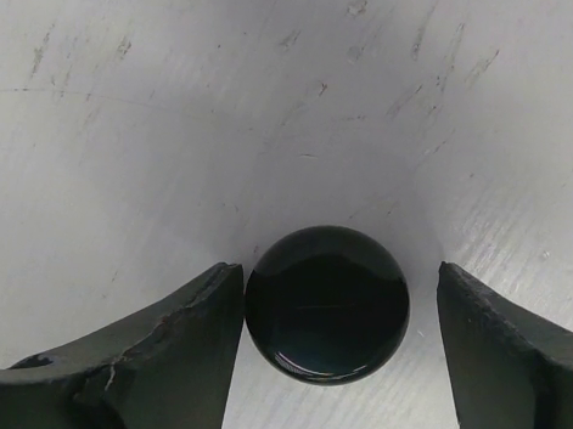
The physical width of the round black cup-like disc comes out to 0.047 m.
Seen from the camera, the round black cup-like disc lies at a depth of 0.134 m.
